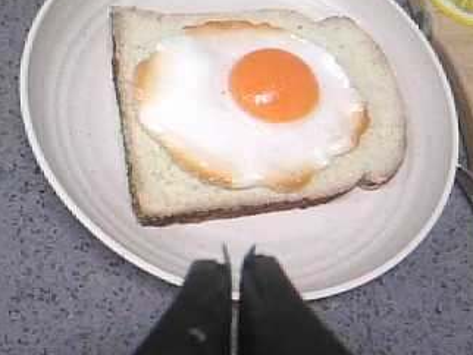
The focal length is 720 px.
Estimate depth: the fried egg. Give it in mm. A rough figure will do. Around 320 mm
width of the thick bread slice in mm? A rough figure will do. Around 135 mm
What is the depth value of the plate at pixel (338,244) in mm? A rough figure will do. Around 315 mm
Let me check the distance from the fried egg at pixel (247,103) to the thick bread slice at pixel (168,195). Give it in mm. A rough figure will do. Around 56 mm
